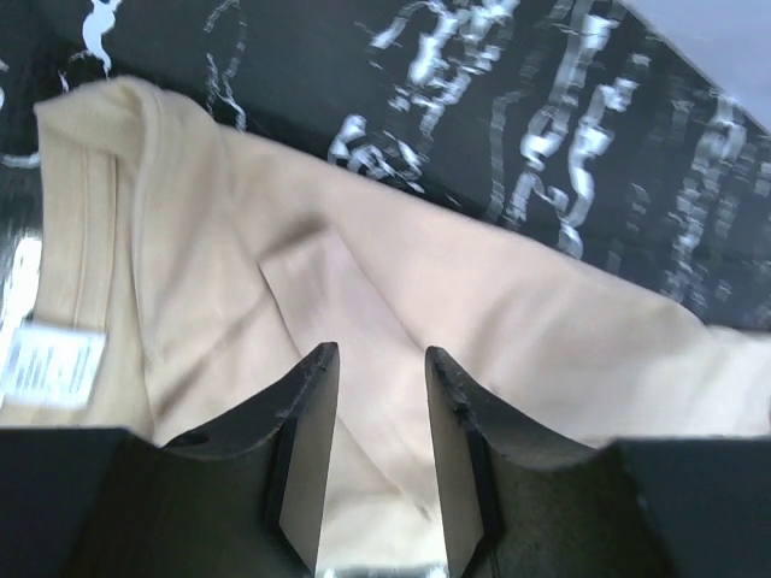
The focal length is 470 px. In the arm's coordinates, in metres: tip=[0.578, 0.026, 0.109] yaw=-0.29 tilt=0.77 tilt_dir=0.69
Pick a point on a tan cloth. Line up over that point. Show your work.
Tan cloth: pixel (221, 252)
Spot straight below the gripper: (292, 291)
Offset right in the image ≈ -0.033 m
Offset up in the image ≈ 0.022 m
Image right, in the arm's axes = (cos(yaw), sin(yaw)) = (cos(-0.29), sin(-0.29)) = (0.958, -0.286)
Image up, in the arm's axes = (-sin(yaw), cos(yaw)) = (0.286, 0.958)
Move = offset right × image right + offset up × image up = -0.033 × (0.958, -0.286) + 0.022 × (0.286, 0.958) = (-0.025, 0.031) m
Target = tip + move = (0.578, 0.026) + (-0.025, 0.031) = (0.553, 0.057) m
Distance to move = √((-0.025)² + 0.031²) = 0.040 m
Lined up to begin with (within 0.02 m)? 0.040 ≥ 0.02, so no
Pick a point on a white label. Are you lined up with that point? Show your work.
White label: pixel (52, 361)
Spot straight below the gripper: (292, 291)
Offset right in the image ≈ -0.101 m
Offset up in the image ≈ -0.020 m
Image right, in the arm's axes = (cos(yaw), sin(yaw)) = (cos(-0.29), sin(-0.29)) = (0.958, -0.286)
Image up, in the arm's axes = (-sin(yaw), cos(yaw)) = (0.286, 0.958)
Move = offset right × image right + offset up × image up = -0.101 × (0.958, -0.286) + (-0.020) × (0.286, 0.958) = (-0.102, 0.010) m
Target = tip + move = (0.578, 0.026) + (-0.102, 0.010) = (0.476, 0.036) m
Distance to move = √((-0.102)² + 0.010²) = 0.102 m
Lined up (within 0.02 m)? 0.102 ≥ 0.02, so no
